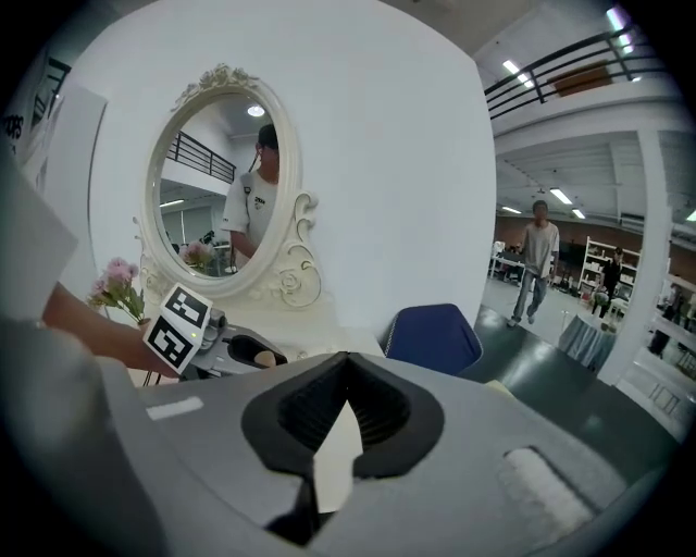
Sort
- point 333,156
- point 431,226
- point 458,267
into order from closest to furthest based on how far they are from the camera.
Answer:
point 333,156 < point 431,226 < point 458,267

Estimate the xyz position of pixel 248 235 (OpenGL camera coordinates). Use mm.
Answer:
(-273, 110, -403)

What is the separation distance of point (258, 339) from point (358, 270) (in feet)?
1.068

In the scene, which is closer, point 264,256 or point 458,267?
point 264,256

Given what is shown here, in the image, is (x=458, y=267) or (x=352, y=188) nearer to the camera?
(x=352, y=188)

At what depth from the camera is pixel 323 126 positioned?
343mm

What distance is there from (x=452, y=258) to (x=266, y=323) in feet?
2.161

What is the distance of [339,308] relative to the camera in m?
0.507

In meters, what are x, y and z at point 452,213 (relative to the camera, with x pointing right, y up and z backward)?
(0.362, 0.215, -0.495)

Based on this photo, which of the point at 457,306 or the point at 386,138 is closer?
the point at 386,138

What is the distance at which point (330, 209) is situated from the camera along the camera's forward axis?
0.414m

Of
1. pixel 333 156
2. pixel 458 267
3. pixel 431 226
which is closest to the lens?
pixel 333 156

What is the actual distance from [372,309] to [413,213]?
33.2 centimetres

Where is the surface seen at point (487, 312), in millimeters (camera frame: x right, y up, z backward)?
(2183, -585, -2094)

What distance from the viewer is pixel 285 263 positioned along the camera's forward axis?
1.373 feet

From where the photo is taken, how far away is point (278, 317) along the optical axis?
447 millimetres

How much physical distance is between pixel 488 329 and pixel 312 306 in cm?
229.9

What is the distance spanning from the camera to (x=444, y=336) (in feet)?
1.811

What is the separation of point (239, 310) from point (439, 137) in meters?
0.844

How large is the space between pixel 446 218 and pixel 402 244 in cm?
19.2

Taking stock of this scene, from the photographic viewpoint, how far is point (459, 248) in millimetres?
540

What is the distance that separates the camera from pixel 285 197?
14.54 inches

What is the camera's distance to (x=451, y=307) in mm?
587
